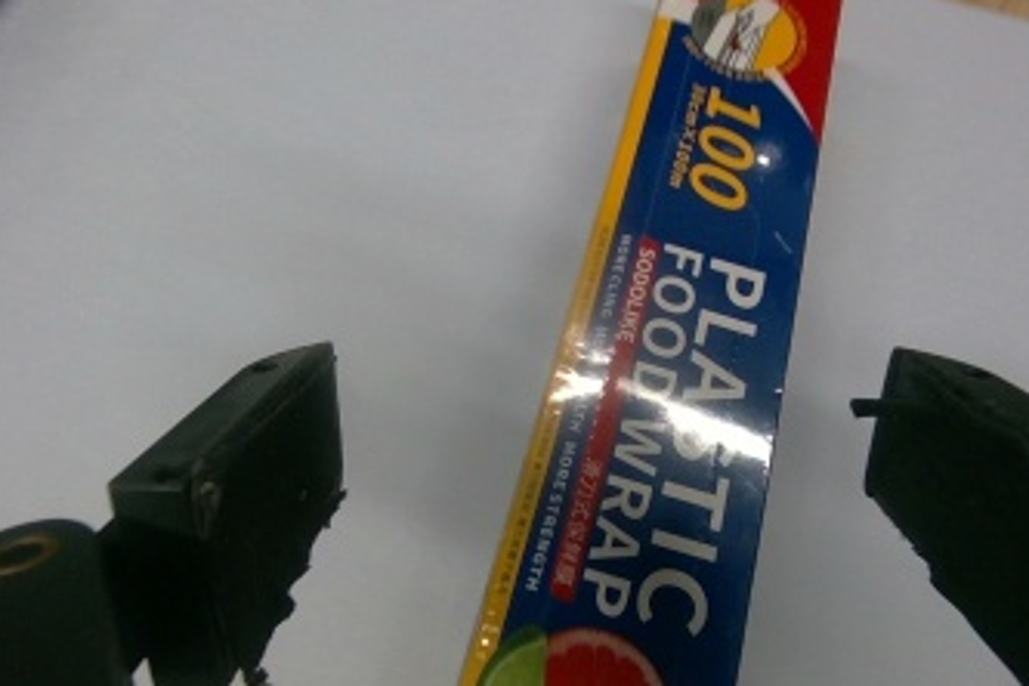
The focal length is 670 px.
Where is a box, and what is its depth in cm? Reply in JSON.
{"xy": [613, 619], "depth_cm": 13.1}
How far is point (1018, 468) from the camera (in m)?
0.066
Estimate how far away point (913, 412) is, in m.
0.079
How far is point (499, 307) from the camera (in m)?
0.214
